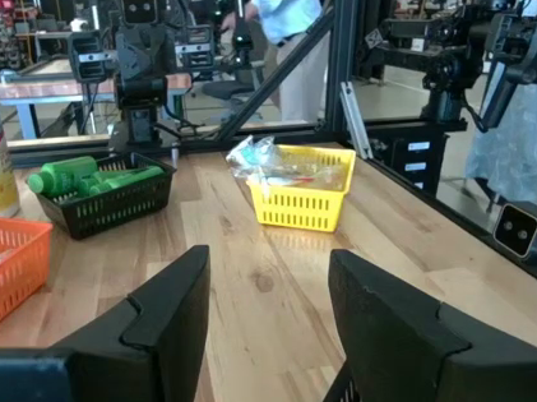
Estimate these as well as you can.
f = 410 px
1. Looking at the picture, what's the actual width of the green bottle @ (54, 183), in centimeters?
About 3.9 centimeters
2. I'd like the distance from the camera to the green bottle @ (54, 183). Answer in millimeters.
About 468 millimeters
